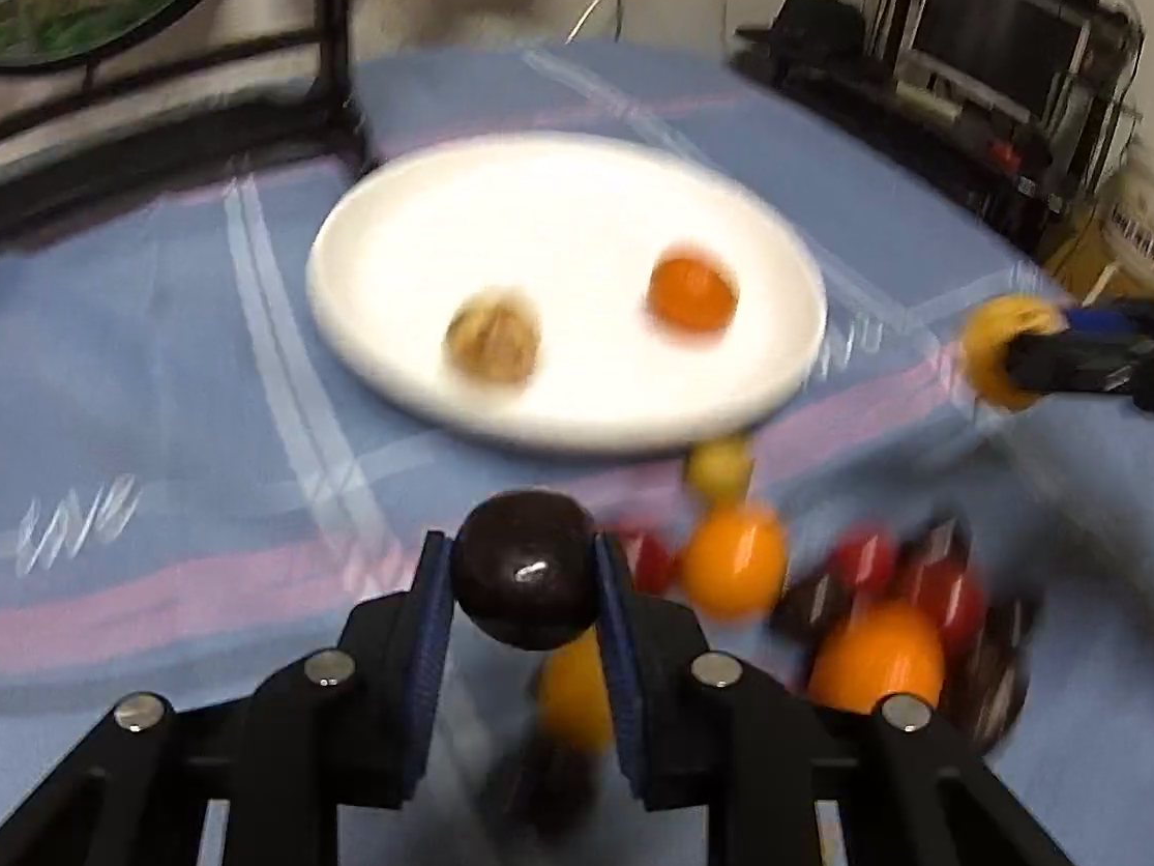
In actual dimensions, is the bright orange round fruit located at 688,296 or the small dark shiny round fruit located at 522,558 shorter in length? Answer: the small dark shiny round fruit
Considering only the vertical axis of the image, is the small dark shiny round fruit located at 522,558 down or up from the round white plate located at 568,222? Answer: down
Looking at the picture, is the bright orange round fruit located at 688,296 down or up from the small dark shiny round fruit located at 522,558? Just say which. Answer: up
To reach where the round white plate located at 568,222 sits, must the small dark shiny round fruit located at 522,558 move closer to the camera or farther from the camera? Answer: farther
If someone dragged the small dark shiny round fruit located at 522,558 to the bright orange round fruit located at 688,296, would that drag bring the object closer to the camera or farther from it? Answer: farther
